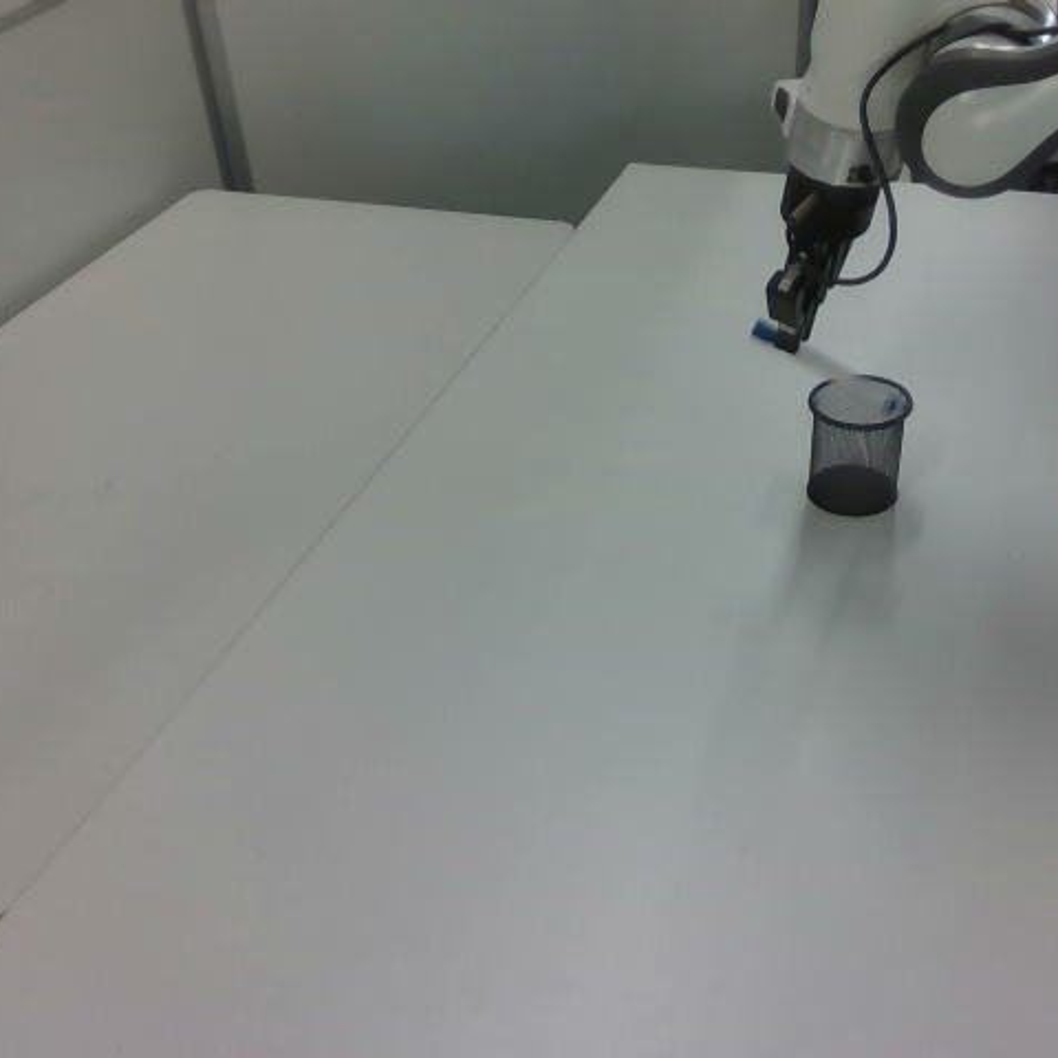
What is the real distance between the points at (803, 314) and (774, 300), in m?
0.045
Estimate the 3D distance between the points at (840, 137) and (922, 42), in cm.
8.6
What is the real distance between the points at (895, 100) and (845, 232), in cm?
11.5
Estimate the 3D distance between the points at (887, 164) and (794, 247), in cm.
10.0
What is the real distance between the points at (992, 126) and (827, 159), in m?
0.166
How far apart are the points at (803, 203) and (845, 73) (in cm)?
11.7
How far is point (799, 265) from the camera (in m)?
1.091
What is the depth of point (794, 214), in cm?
107.4
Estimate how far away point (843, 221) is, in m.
1.061
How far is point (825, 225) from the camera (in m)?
1.064
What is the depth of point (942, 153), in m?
0.893
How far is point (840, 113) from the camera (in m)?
0.992
